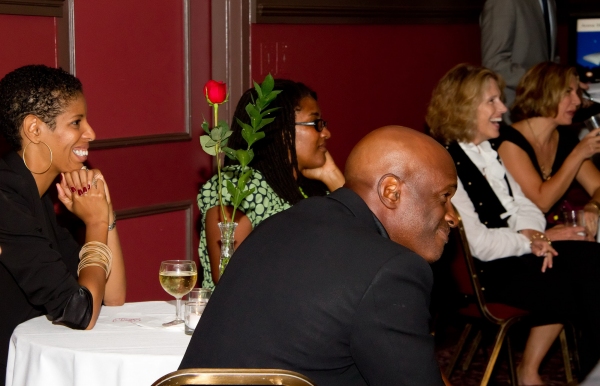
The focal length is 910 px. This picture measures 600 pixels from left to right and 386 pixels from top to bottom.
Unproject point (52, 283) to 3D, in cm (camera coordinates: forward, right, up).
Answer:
(246, -67, -24)

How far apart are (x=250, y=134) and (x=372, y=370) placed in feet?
3.57

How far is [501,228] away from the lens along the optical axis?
3.97 metres

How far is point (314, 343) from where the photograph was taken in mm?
1671

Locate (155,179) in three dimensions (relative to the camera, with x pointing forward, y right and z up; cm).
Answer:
(428, -68, 6)

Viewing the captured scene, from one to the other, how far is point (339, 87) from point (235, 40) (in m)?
0.84

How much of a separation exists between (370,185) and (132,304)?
3.80 feet

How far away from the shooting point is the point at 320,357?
1689 mm

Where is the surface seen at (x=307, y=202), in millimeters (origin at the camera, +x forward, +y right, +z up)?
(1871, 15, -19)

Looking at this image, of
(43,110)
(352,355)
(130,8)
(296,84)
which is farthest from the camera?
(130,8)

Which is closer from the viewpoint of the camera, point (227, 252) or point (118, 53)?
point (227, 252)

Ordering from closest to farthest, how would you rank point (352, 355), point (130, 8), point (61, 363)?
point (352, 355), point (61, 363), point (130, 8)

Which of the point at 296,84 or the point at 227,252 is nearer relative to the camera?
the point at 227,252

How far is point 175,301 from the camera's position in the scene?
2.76 meters

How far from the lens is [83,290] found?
8.11 ft

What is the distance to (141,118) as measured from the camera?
4.18 m

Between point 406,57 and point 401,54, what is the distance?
0.06m

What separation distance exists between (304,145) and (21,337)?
1376mm

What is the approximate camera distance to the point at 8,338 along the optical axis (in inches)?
100

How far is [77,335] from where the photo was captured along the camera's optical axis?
7.83 ft

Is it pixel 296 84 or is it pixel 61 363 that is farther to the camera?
pixel 296 84

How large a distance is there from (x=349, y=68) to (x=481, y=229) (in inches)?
64.9

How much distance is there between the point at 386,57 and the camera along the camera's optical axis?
215 inches
